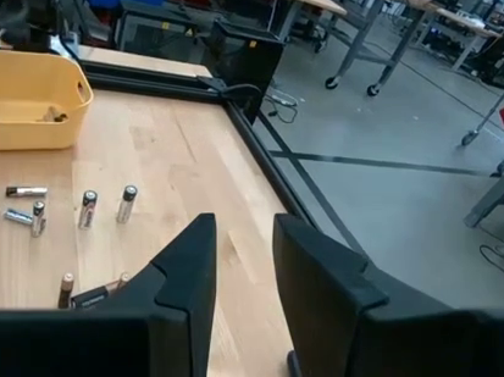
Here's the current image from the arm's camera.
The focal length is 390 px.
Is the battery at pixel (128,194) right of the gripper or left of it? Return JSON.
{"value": "left"}
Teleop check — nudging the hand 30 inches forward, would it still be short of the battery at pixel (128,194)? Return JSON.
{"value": false}
